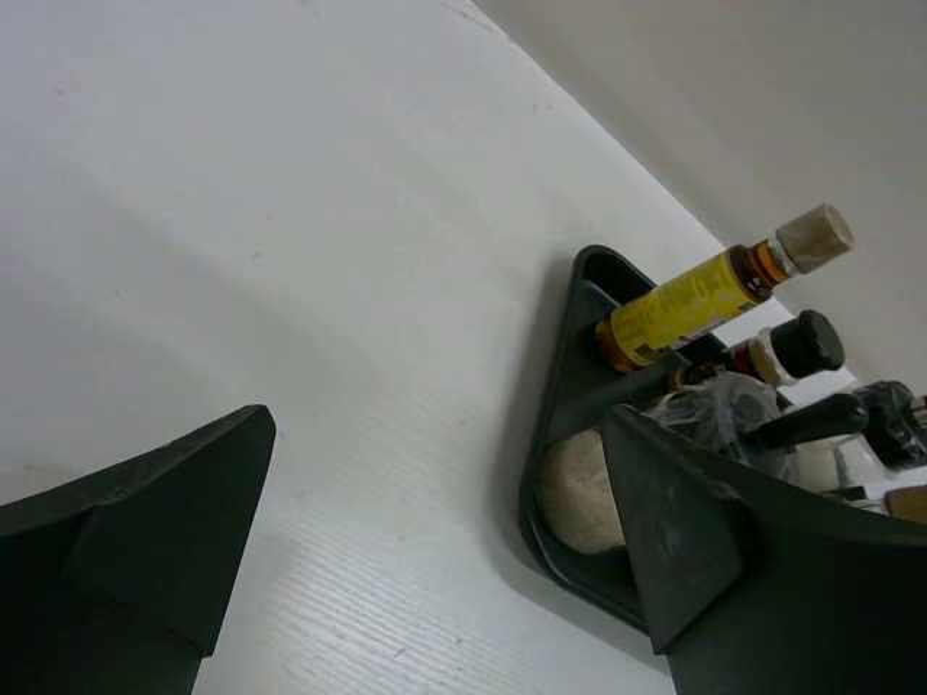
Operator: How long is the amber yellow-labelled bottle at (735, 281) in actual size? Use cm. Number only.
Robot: 14.9
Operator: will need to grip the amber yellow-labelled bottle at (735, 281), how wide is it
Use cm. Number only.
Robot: 3.6
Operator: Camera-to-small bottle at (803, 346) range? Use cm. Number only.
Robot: 33.6
